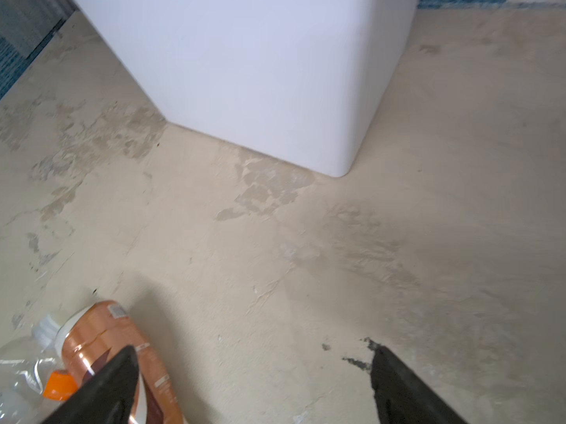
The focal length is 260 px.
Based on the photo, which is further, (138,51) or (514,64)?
(514,64)

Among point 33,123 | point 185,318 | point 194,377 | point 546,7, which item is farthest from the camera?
point 33,123

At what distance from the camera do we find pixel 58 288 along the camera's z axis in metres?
0.286

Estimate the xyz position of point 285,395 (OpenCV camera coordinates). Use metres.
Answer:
(0.002, 0.142, 0.216)

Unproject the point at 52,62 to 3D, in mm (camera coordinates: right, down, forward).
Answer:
(-466, -284, 493)

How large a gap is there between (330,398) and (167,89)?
0.319m

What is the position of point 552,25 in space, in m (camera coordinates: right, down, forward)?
(0.289, -0.189, 0.324)

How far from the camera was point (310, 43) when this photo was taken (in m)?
0.160

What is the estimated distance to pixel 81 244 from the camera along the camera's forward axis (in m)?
0.305

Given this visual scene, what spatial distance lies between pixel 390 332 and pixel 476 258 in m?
0.093

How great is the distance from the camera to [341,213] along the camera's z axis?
0.272 meters

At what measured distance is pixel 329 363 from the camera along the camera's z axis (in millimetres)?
221

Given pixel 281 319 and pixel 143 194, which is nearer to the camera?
pixel 281 319

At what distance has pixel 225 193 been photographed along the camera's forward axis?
0.992ft

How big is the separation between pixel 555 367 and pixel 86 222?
46.8 centimetres

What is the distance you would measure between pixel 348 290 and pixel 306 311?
4.1cm

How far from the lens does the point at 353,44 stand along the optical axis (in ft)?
0.508

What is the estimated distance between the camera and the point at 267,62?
187 mm

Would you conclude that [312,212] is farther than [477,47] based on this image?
No

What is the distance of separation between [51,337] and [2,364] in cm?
4.0

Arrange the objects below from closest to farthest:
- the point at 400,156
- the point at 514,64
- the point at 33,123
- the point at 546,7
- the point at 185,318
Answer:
the point at 185,318 → the point at 400,156 → the point at 514,64 → the point at 546,7 → the point at 33,123

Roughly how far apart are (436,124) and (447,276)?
150 millimetres

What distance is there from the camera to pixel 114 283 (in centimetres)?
27.8
